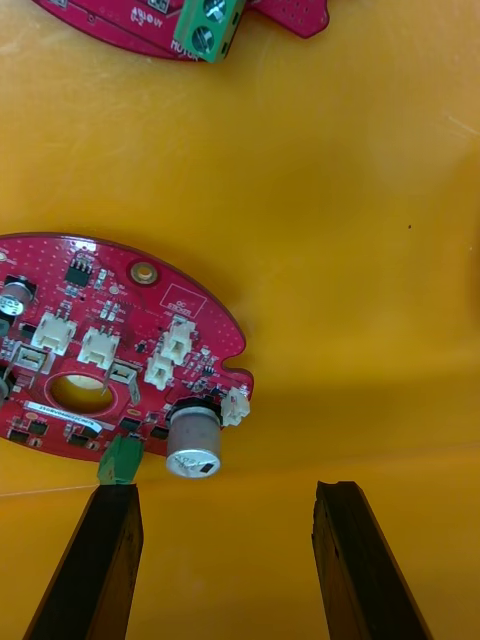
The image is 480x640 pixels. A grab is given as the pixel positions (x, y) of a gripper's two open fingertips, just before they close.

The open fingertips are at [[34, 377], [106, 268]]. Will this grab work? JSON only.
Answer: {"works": true}

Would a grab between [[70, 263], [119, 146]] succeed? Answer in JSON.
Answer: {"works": false, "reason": "misses"}

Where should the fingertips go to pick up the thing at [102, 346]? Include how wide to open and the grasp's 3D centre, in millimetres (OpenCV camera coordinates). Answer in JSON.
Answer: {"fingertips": [[62, 367], [98, 296]], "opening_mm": 28, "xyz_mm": [-38, 6, 99]}

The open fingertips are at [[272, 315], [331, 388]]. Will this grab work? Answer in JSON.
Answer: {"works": false, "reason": "misses"}

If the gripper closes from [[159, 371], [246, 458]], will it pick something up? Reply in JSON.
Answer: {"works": true}

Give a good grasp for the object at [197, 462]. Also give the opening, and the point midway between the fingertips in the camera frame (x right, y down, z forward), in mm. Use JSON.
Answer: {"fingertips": [[188, 383], [226, 452]], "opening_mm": 37, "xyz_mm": [-6, 34, 120]}

